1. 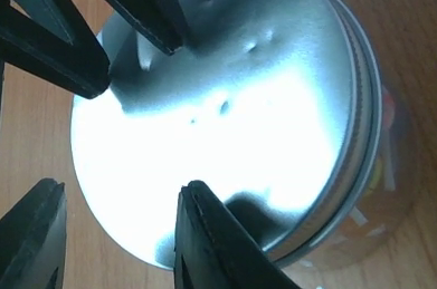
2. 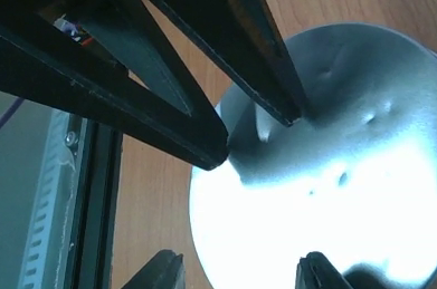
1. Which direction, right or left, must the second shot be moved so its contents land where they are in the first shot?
left
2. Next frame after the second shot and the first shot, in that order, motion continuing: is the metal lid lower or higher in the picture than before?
higher
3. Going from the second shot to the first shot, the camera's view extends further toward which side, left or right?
right
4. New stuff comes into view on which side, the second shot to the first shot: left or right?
right
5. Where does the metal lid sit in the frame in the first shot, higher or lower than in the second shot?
higher
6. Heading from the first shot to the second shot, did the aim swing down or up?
up
